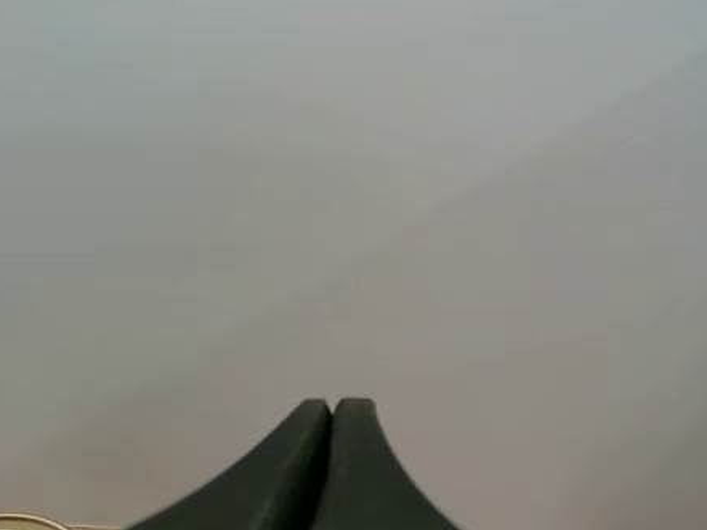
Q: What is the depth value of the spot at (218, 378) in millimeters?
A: 519 mm
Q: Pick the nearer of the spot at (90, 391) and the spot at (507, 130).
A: The spot at (507, 130)
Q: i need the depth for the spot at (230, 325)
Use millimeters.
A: 493 mm
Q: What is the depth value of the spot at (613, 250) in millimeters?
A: 438 mm
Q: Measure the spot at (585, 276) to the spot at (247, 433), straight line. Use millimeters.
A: 310 mm
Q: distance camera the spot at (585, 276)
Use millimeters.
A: 449 mm
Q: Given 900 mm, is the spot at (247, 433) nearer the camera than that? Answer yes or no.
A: Yes
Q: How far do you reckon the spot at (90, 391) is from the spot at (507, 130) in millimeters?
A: 396 mm
